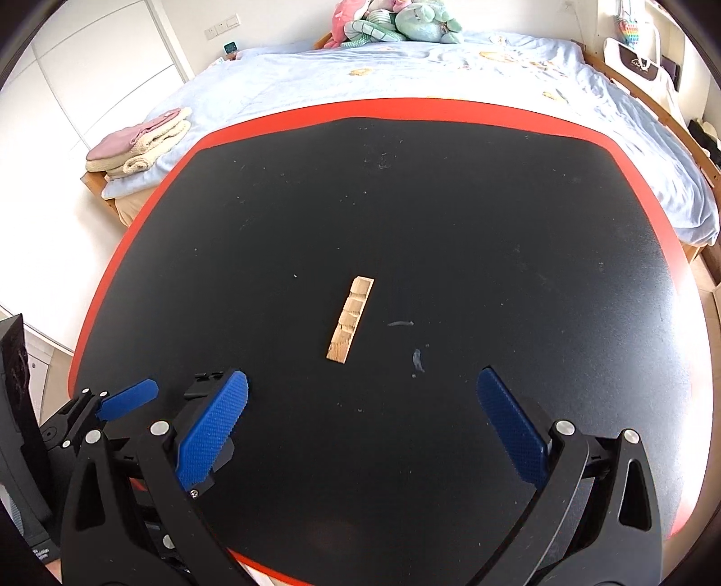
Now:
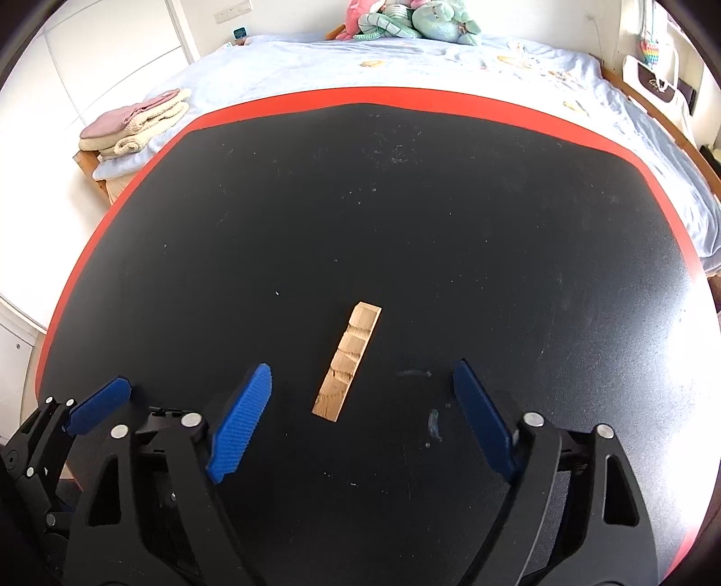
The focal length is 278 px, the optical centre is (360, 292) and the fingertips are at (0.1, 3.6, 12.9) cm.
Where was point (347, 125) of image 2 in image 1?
[341, 138]
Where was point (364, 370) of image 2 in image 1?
[363, 323]
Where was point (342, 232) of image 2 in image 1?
[342, 228]
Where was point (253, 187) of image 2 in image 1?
[267, 197]
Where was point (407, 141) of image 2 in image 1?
[390, 149]
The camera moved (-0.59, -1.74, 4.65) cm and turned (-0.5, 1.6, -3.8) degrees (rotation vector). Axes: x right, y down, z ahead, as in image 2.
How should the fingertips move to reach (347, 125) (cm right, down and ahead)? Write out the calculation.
Match in image 1: (341, 138)
Lens distortion: too large to triangulate
Depth by eye: about 23.7 cm
Right of the camera: about -1.3 cm
Down from the camera: about -16.4 cm
From the fingertips = (right, down, depth) - fingertips = (-1.3, -16.4, 23.7) - (0.1, 3.6, 12.9) = (-1.4, -20.0, 10.8) cm
Would closing now pinch that exact spot? no
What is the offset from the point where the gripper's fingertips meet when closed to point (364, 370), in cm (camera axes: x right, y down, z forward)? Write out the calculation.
Match in image 1: (363, 323)
Lens distortion: small
With the camera's turn undone = (363, 323) rotated by (0.5, -1.6, 3.8) degrees = (353, 320)
Disparity in y = 320 - 370 = -50 px
Pixels from centre = 320 - 292 = 28 px
Depth = (focal length * move down - pixels from centre * move ahead) / disparity = (278 * (-1.74) - 28 * 4.65) / (-50) = (-483.72 - 130.2) / (-50) = -613.92 / (-50) = 12.3 cm
Right of the camera: about 0.2 cm
Down from the camera: about 3.6 cm
From the fingertips = (right, down, depth) - fingertips = (0.2, 3.6, 12.3) - (0.1, 3.6, 12.9) = (0.1, 0.0, -0.6) cm
Would closing now pinch that exact spot? yes
